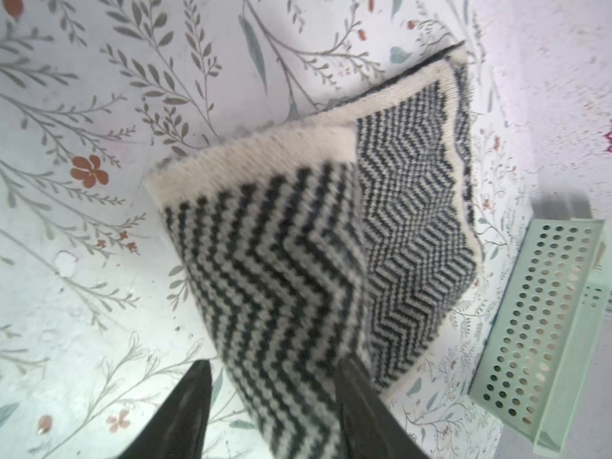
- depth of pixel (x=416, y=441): 0.330 metres
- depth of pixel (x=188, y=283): 0.146 metres
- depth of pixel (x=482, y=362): 0.440 metres
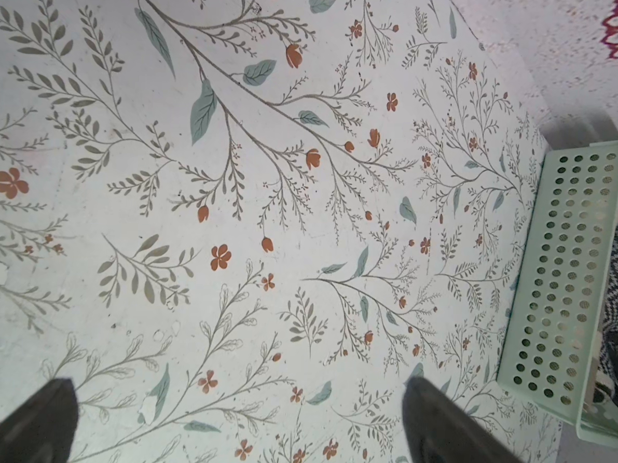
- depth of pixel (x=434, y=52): 0.354 metres
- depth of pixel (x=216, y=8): 0.212 metres
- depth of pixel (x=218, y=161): 0.226 metres
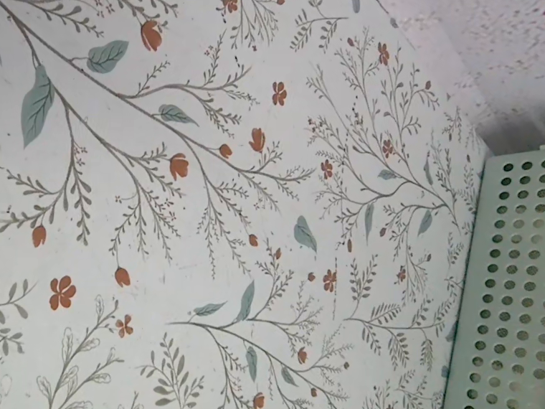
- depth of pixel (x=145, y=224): 0.273 metres
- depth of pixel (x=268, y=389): 0.346 metres
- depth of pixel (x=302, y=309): 0.374 metres
